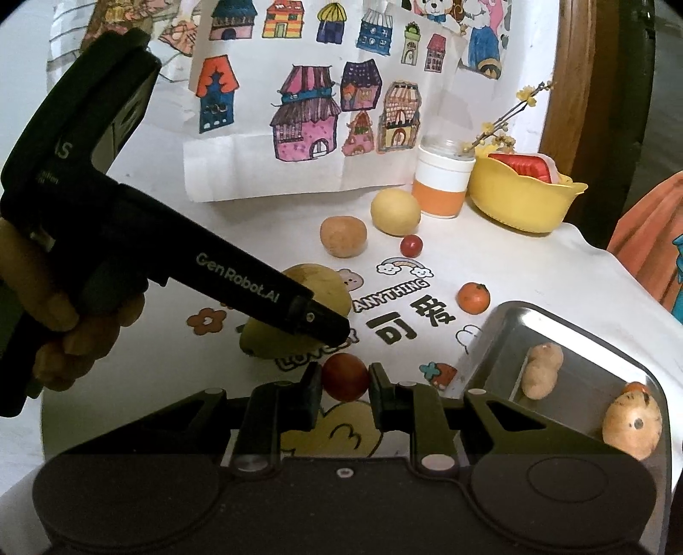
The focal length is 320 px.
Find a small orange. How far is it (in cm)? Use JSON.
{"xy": [473, 297], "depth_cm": 26.5}
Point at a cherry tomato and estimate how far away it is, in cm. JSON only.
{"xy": [345, 372], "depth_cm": 13.2}
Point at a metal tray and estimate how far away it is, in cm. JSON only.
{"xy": [593, 374], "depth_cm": 21.4}
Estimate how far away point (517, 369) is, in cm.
22.0
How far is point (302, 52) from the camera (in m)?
0.259
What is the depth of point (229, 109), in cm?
26.8
